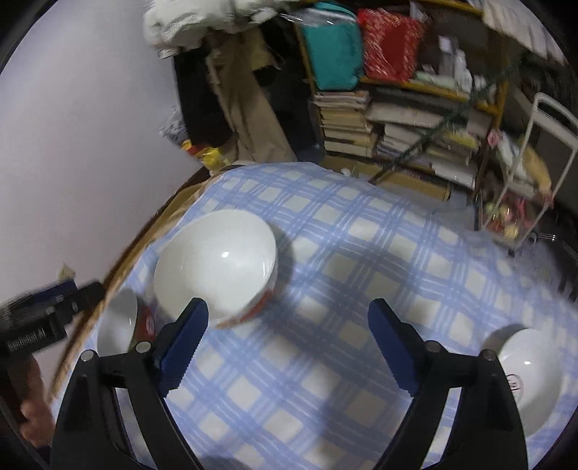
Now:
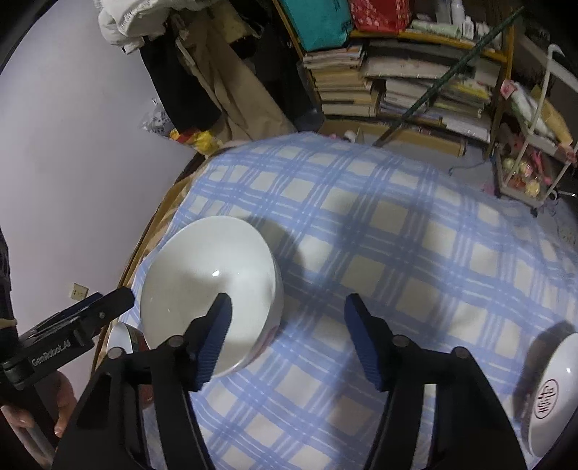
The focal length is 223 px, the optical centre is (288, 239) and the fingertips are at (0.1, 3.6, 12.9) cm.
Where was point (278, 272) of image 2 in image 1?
[277, 258]
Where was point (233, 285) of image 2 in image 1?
[235, 267]
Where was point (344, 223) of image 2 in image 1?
[329, 230]
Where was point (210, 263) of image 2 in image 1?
[221, 247]
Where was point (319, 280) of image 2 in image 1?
[305, 269]
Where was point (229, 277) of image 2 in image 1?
[234, 260]
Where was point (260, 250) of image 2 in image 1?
[267, 239]
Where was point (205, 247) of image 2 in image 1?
[219, 233]
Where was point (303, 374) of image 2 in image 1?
[286, 341]
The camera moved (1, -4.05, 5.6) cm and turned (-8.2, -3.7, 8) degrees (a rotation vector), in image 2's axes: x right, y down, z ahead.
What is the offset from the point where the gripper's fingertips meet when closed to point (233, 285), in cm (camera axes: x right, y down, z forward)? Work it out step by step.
Same point in image 1: (235, 267)
Lens distortion: small
With the camera's turn undone = (235, 267) rotated by (8.2, 3.7, -8) degrees = (253, 241)
Shift in y = 241 - 285 = -44 px
Pixels from centre = 241 - 239 = 2 px
Depth = (focal length * move down - pixels from centre * move ahead) / shift = (223 * (-4.05) - 2 * 5.6) / (-44) = (-903.15 - 11.2) / (-44) = -914.35 / (-44) = 20.8 cm
Right of the camera = (x - centre x) * depth / focal length = (233 - 288) * 20.8 / 223 = -5.1 cm
Down from the camera = (y - centre y) * depth / focal length = (285 - 239) * 20.8 / 223 = 4.3 cm
From the fingertips = (right, down, depth) - fingertips = (-5.1, 4.3, 20.8) - (0.1, 3.6, 12.9) = (-5.2, 0.7, 7.9) cm
Would the fingertips close on that exact spot? no
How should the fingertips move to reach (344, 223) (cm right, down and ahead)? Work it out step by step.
Same point in image 1: (329, 230)
Lens distortion: small
With the camera's turn undone = (329, 230) rotated by (8.2, 3.7, -8) degrees = (341, 190)
Shift in y = 190 - 223 = -33 px
Pixels from centre = 190 - 239 = -49 px
Depth = (focal length * move down - pixels from centre * move ahead) / shift = (223 * (-4.05) - (-49) * 5.6) / (-33) = (-903.15 - (-274.4)) / (-33) = -628.75 / (-33) = 19.1 cm
Right of the camera ~ 5.0 cm
Down from the camera ~ -1.4 cm
From the fingertips = (right, down, depth) - fingertips = (5.0, -1.4, 19.1) - (0.1, 3.6, 12.9) = (4.9, -5.0, 6.2) cm
Would the fingertips close on that exact spot? no
